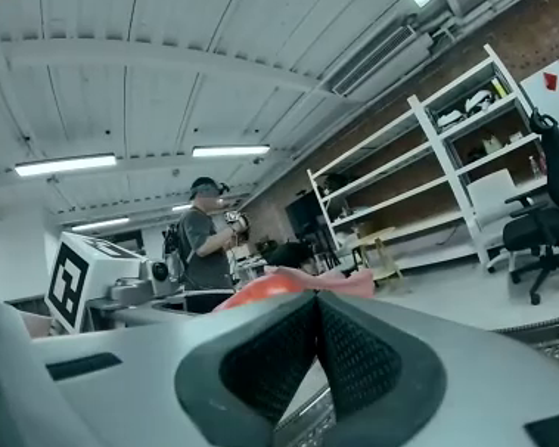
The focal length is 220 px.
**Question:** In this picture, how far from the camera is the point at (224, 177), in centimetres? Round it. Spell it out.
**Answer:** four hundred ninety-five centimetres

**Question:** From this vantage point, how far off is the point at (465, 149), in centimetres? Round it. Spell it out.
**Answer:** two hundred four centimetres

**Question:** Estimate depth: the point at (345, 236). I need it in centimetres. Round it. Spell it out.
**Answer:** three hundred thirty-two centimetres

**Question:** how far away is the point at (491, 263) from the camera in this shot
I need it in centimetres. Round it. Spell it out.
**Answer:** one hundred fifty centimetres

